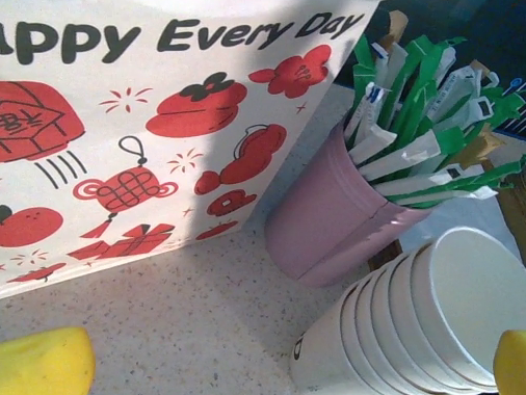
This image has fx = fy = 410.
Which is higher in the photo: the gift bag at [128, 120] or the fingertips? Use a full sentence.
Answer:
The gift bag at [128, 120] is higher in the photo.
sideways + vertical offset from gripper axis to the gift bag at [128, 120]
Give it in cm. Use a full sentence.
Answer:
The alignment correction needed for the gift bag in the gripper's frame is 8 cm to the left and 2 cm up.
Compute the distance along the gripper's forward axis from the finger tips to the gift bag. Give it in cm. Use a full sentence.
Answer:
Projected onto the approach axis, the distance from the fingertips to the gift bag comes to 12 cm.
